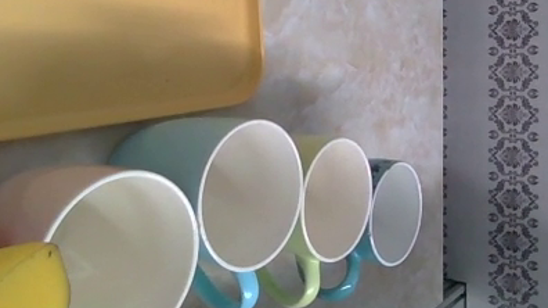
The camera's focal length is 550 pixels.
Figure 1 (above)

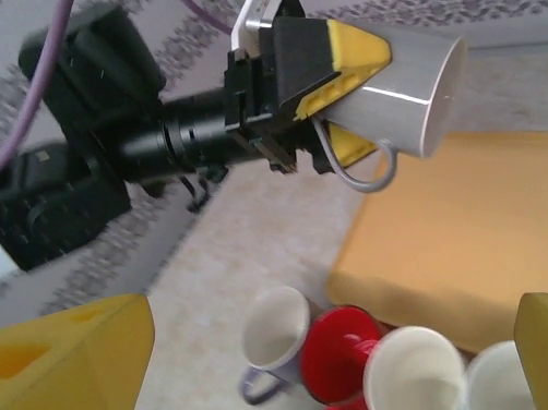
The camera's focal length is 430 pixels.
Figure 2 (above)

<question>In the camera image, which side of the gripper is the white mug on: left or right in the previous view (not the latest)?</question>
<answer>left</answer>
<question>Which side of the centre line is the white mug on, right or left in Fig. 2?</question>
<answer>right</answer>
